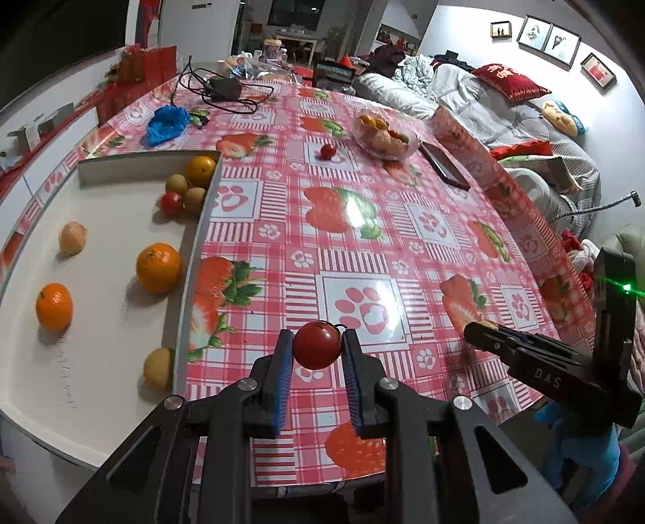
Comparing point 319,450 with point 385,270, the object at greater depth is point 385,270.
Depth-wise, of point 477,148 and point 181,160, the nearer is point 181,160.
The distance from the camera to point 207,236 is 8.0 in.
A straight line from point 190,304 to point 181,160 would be 6.8 in long.
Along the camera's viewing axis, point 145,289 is 6.2 in out.
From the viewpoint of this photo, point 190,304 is 6.0 in away.
